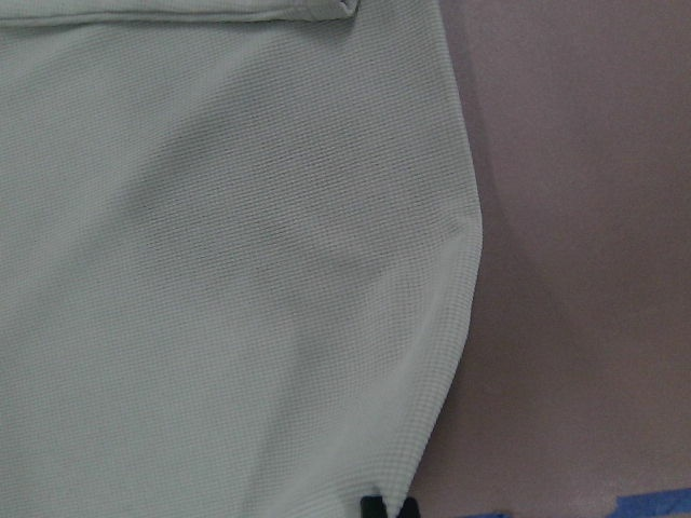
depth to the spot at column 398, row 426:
17 cm.
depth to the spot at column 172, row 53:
25 cm.
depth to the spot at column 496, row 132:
23 cm.
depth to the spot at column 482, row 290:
22 cm.
